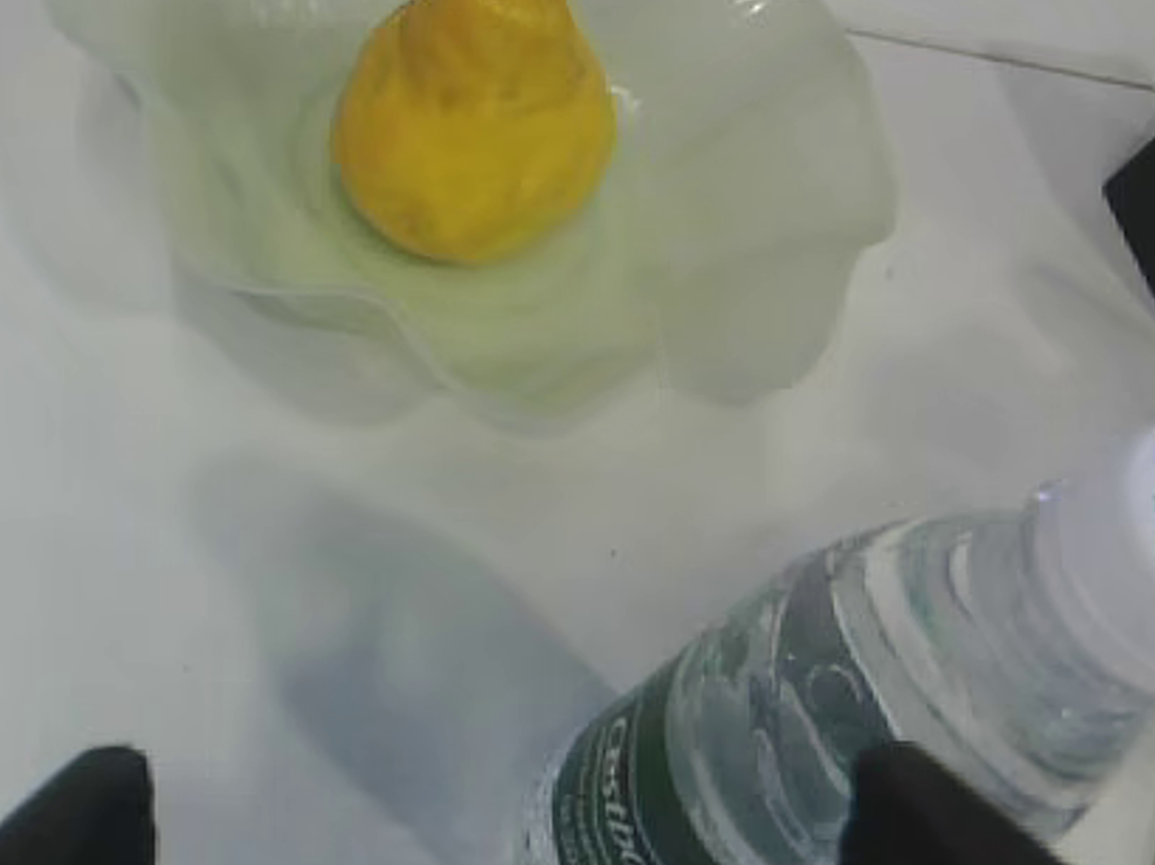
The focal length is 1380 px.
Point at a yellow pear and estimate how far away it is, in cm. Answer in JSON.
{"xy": [471, 105], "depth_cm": 32.9}
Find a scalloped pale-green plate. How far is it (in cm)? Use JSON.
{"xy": [759, 212], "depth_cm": 40.0}
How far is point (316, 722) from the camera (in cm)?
30.7
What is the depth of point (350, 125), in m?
0.35
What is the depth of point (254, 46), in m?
0.39
